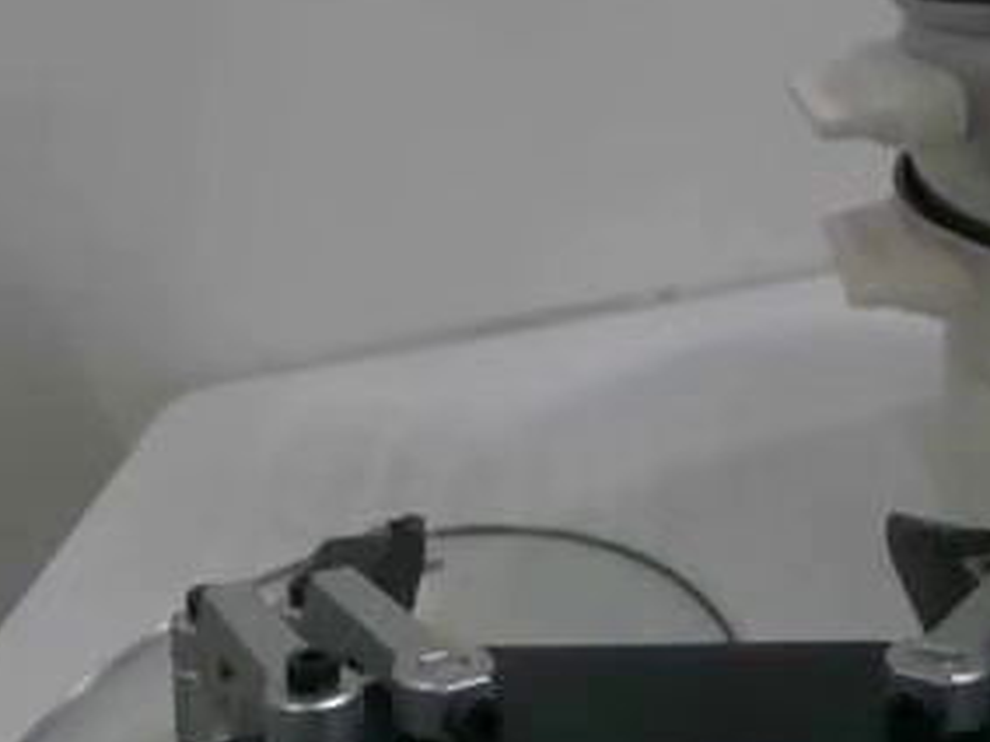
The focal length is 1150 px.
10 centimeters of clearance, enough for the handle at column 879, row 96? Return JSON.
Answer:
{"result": true}
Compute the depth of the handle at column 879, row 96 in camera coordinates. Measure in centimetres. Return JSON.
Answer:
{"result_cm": 36}
